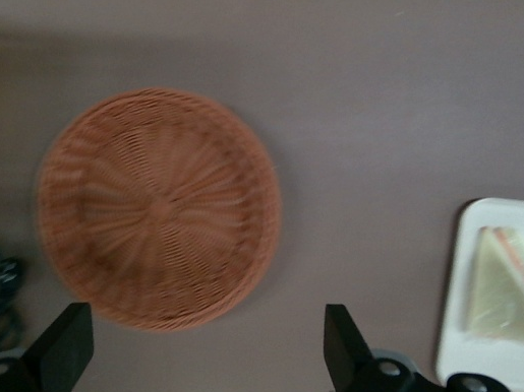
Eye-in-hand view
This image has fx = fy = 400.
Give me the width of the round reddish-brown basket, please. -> 0.289m
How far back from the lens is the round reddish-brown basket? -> 0.514m
